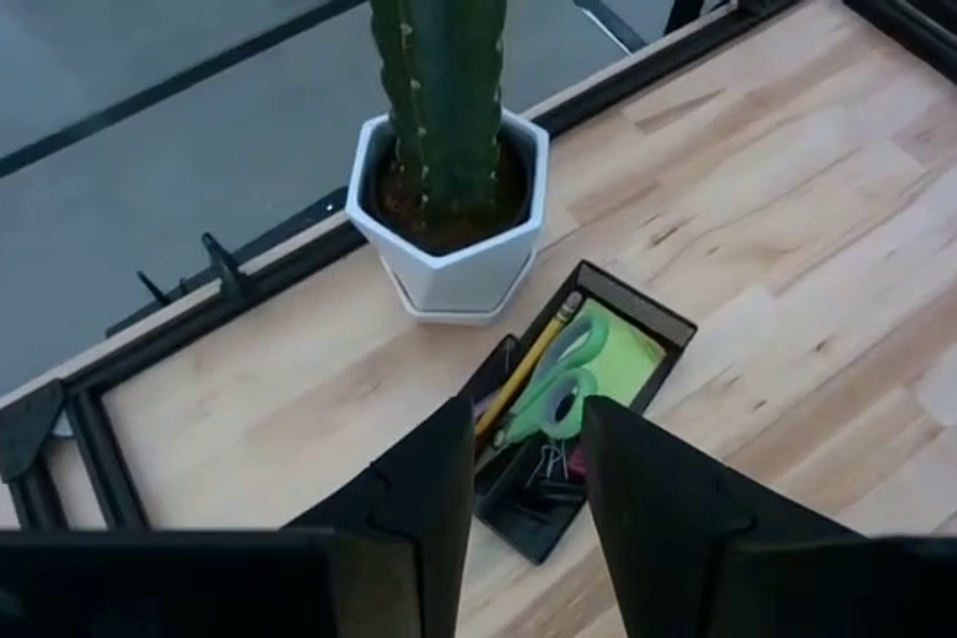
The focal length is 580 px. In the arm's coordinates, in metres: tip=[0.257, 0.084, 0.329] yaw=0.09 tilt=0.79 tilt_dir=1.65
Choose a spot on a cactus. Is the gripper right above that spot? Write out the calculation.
Cactus: at (436, 36)
Spot straight below the gripper: (486, 550)
Offset right in the picture ~ -0.030 m
Offset up in the picture ~ 0.205 m
Picture right, in the arm's axes = (cos(yaw), sin(yaw)) = (cos(0.09), sin(0.09)) = (0.996, 0.090)
Picture up, in the arm's axes = (-sin(yaw), cos(yaw)) = (-0.090, 0.996)
Move = offset right * picture right + offset up * picture up = -0.030 * (0.996, 0.090) + 0.205 * (-0.090, 0.996) = (-0.048, 0.201) m
Goal = tip + move = (0.257, 0.084) + (-0.048, 0.201) = (0.209, 0.285) m
Length of the move = sqrt((-0.048)**2 + 0.201**2) = 0.207 m
Lined up (within 0.02 m)? 0.207 >= 0.02, so no
